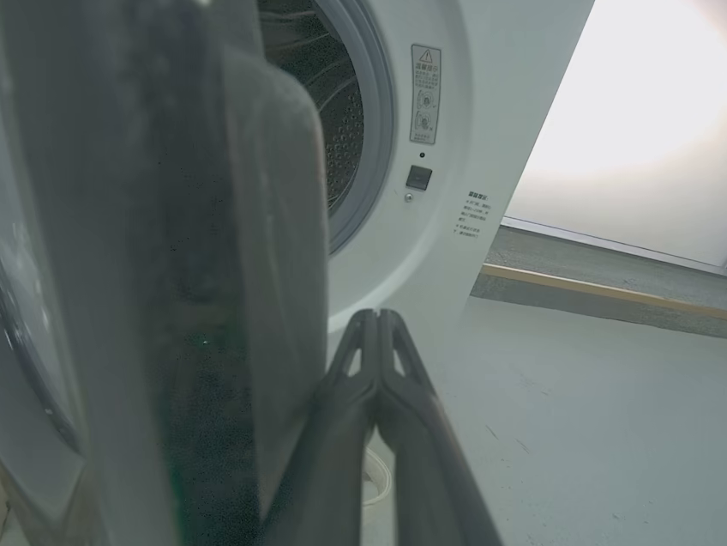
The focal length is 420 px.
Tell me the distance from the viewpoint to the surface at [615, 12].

120.1 cm

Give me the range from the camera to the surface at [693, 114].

134.9 cm

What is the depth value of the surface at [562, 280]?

125.7 cm

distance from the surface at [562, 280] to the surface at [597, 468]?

60.1 cm

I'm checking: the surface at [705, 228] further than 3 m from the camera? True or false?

false

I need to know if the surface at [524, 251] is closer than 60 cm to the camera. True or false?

false

